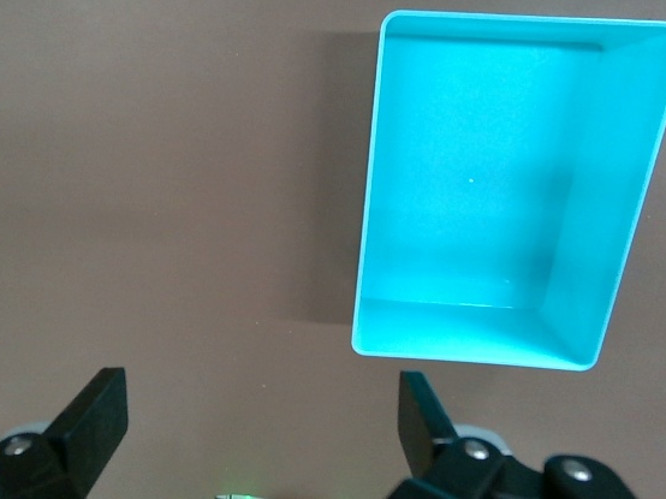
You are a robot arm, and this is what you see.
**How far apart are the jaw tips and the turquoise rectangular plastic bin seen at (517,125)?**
The turquoise rectangular plastic bin seen at (517,125) sits 42.9 cm from the gripper's fingertips.

